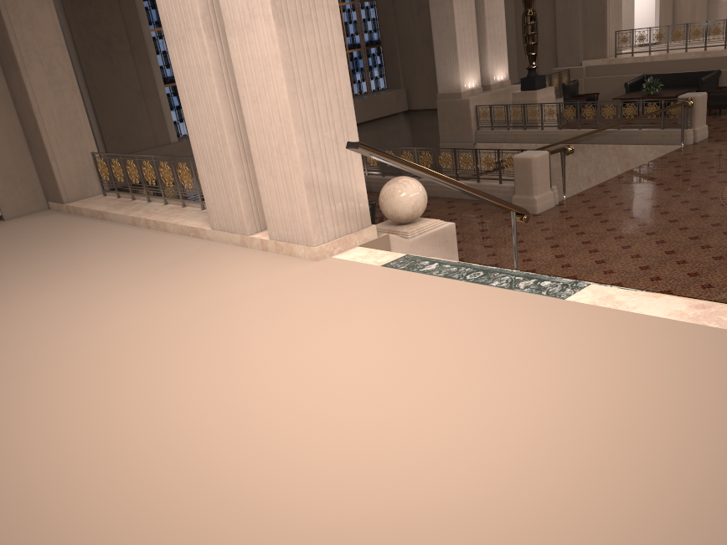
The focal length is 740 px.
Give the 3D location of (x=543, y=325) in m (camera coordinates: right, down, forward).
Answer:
(1.12, 0.33, 4.58)

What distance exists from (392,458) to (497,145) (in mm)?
14146

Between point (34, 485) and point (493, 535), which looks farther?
point (34, 485)

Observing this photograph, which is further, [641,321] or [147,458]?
[641,321]

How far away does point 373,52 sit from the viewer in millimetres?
24969

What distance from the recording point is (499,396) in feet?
12.4

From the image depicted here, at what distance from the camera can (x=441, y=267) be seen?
5963 millimetres

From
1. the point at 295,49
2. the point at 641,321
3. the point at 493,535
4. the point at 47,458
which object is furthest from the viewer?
the point at 295,49

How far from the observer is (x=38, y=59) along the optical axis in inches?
411

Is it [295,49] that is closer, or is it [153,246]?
[295,49]

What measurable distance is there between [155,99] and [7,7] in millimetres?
9443

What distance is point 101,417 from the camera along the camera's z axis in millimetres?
4273

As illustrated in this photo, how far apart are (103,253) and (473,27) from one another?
11.6 metres

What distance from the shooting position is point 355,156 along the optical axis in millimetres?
6818

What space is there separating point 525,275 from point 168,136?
1604 centimetres

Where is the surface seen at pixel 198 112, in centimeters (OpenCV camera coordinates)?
(-157, -150, 735)

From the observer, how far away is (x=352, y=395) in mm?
4055

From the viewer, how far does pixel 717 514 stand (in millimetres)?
2658

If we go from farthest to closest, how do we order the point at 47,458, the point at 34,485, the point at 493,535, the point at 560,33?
the point at 560,33 → the point at 47,458 → the point at 34,485 → the point at 493,535

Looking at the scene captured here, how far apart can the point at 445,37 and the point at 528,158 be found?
291 inches

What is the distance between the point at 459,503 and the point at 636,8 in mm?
22734

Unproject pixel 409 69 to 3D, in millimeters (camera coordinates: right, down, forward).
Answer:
(1476, -6423, 24747)

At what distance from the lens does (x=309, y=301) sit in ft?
18.6
